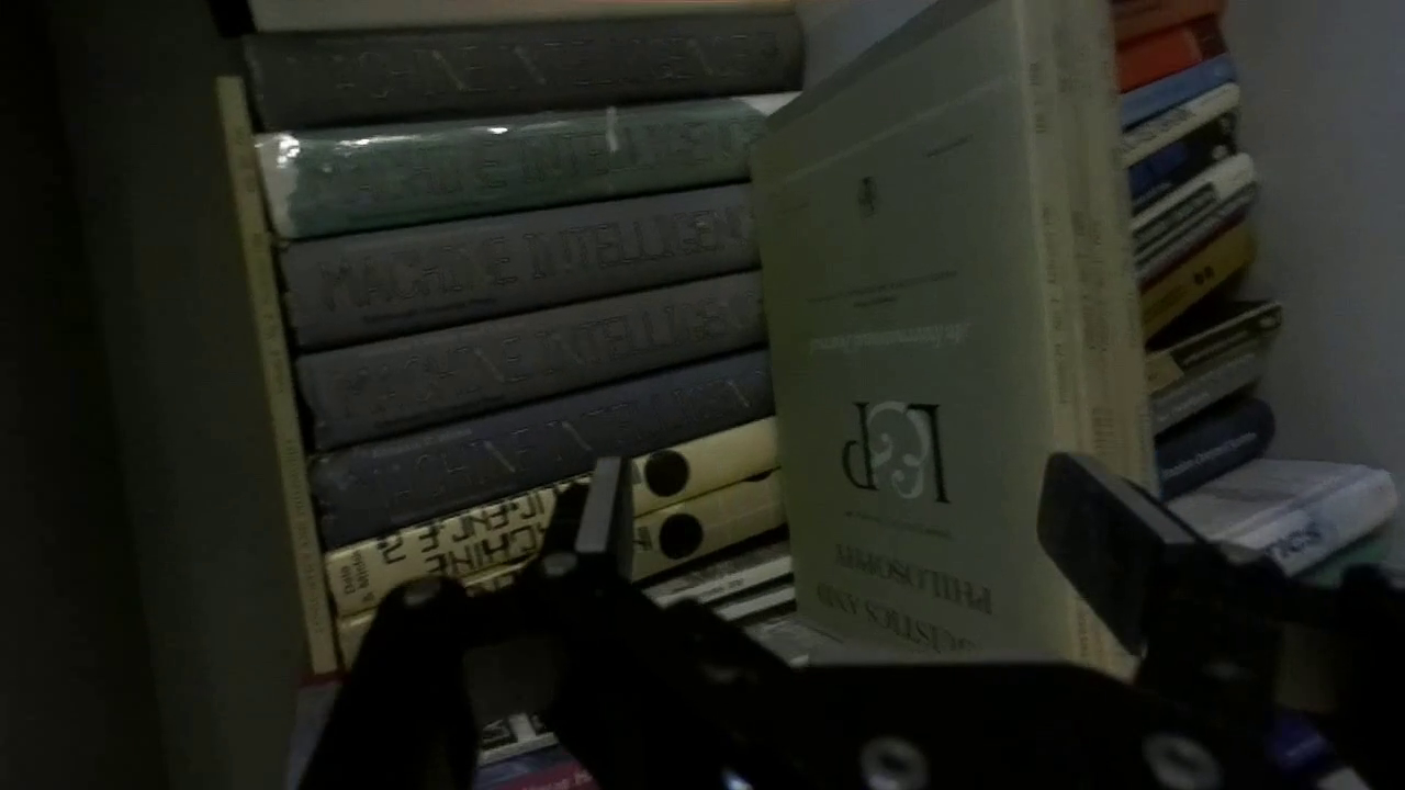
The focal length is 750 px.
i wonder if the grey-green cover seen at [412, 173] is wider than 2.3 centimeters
yes
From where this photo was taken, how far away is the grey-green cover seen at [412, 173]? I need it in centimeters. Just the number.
31.1
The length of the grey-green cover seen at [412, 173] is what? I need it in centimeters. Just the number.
21.2
